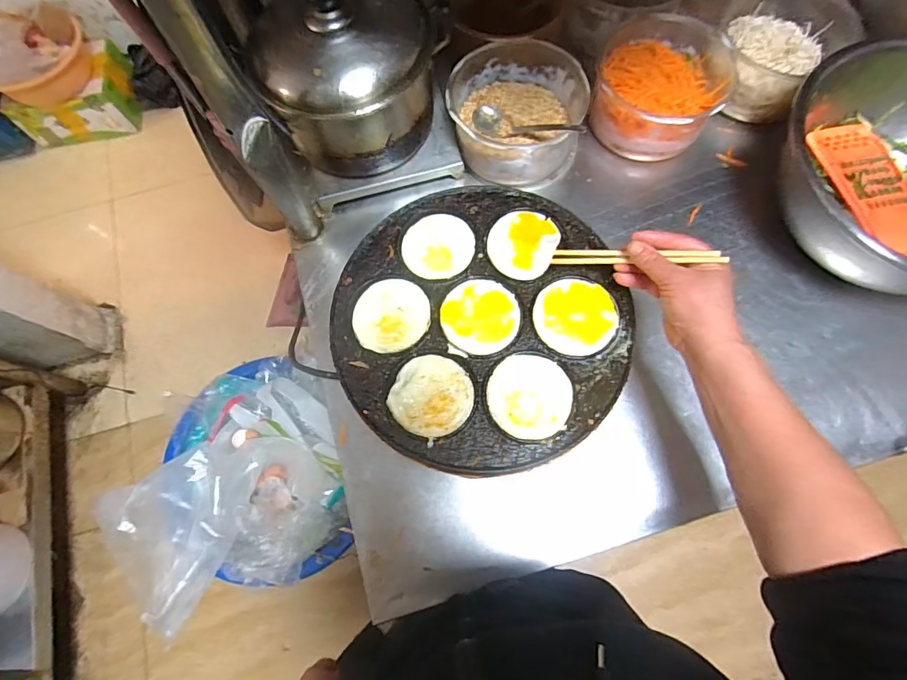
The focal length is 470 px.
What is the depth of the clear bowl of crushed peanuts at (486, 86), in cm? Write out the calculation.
Edges: (518, 38), (518, 187)
Real size ≈ 20.3 cm
Size in the image = 187 - 38 = 149 px
Distance = focal length * real size / size in the image = 470 * 20.3 / 149 = 64.0 cm
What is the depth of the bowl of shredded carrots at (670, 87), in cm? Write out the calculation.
Edges: (660, 13), (660, 161)
Real size ≈ 20.6 cm
Size in the image = 161 - 13 = 148 px
Distance = focal length * real size / size in the image = 470 * 20.6 / 148 = 65.4 cm
